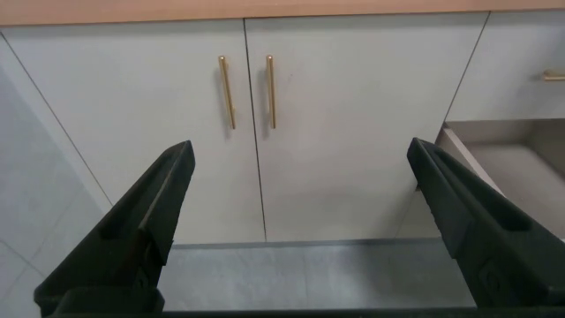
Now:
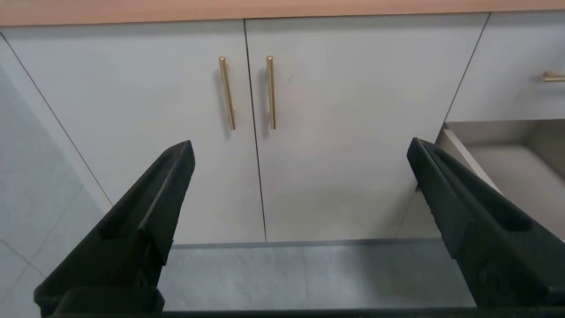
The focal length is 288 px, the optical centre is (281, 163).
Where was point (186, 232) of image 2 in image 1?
[186, 232]
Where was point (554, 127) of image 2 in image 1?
[555, 127]
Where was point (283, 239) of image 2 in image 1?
[283, 239]
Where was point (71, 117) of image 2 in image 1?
[71, 116]
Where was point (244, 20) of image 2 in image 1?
[243, 19]
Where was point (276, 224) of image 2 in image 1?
[276, 224]
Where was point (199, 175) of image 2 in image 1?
[200, 175]
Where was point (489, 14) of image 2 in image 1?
[489, 13]
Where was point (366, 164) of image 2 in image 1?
[366, 164]
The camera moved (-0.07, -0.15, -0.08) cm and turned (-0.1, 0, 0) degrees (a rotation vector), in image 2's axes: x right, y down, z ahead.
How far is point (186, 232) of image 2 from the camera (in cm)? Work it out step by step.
Same point in image 1: (186, 232)
Lens distortion: small
With the camera's turn undone = (186, 232) rotated by (0.1, 0, 0) degrees = (186, 231)
Disparity in y = 231 - 232 = -1 px, too small to triangulate
Estimated depth ≈ 81.8 cm
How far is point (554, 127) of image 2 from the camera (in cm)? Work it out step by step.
Same point in image 1: (555, 127)
Lens distortion: too large to triangulate
Estimated depth ≈ 70.8 cm
